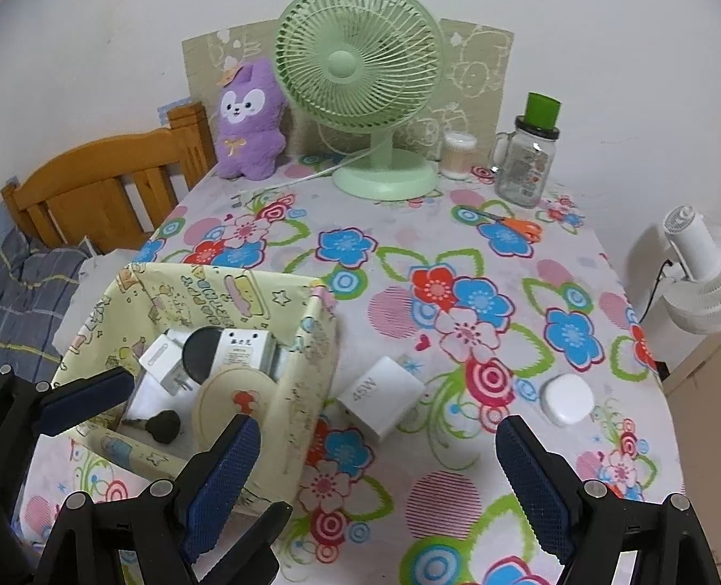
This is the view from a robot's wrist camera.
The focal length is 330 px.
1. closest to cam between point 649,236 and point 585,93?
Between point 649,236 and point 585,93, the lens is nearest to point 585,93.
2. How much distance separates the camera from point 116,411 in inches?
Relative to the camera, point 116,411 sits at a depth of 9 inches.
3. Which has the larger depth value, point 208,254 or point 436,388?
From the camera's viewpoint, the farther of point 208,254 and point 436,388 is point 208,254.
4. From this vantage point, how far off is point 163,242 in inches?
The distance from the camera to point 163,242 is 17 inches.
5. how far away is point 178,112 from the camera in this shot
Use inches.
The range from the camera to point 178,112 is 20 inches.
